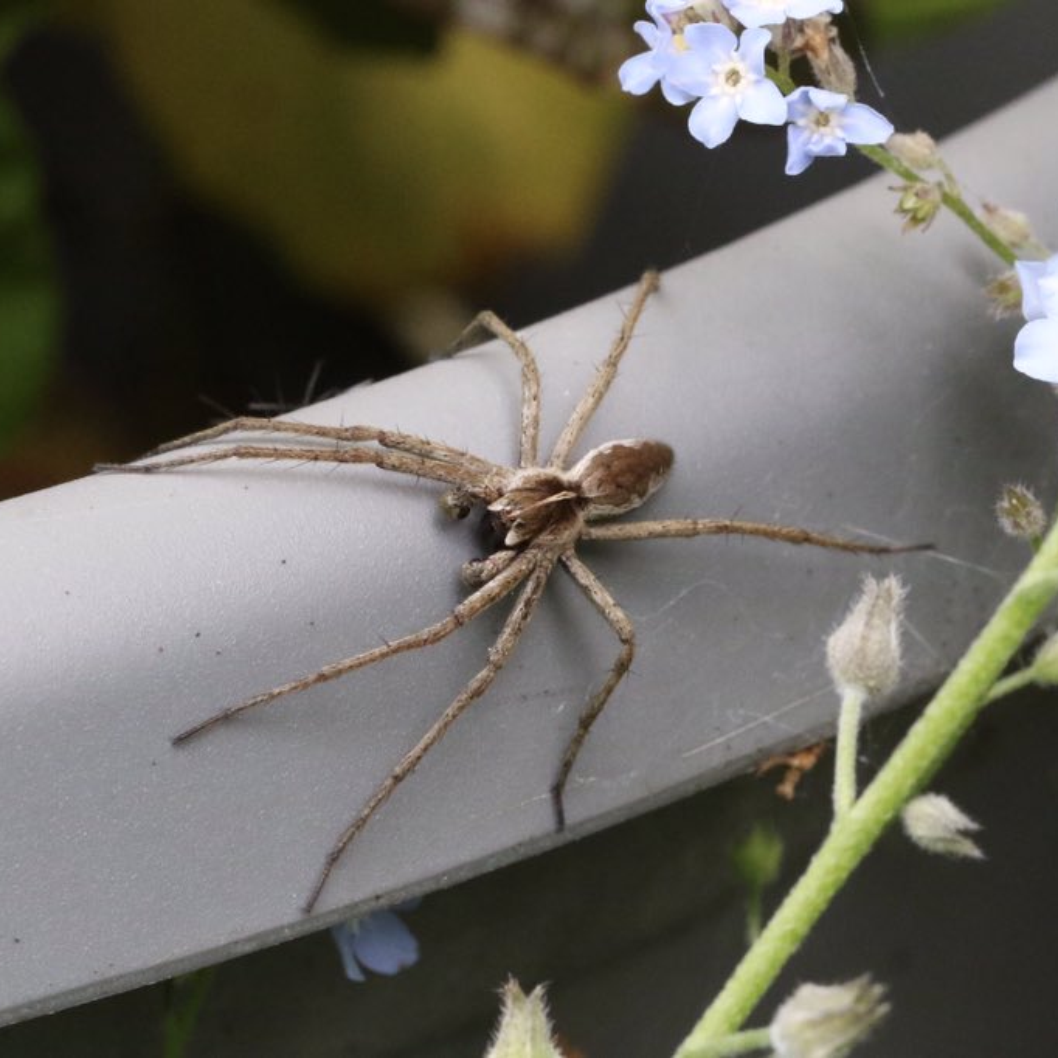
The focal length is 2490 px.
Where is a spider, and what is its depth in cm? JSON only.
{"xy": [518, 520], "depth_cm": 14.2}
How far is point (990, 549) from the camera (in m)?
0.146
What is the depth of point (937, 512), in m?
0.145
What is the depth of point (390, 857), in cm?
13.0
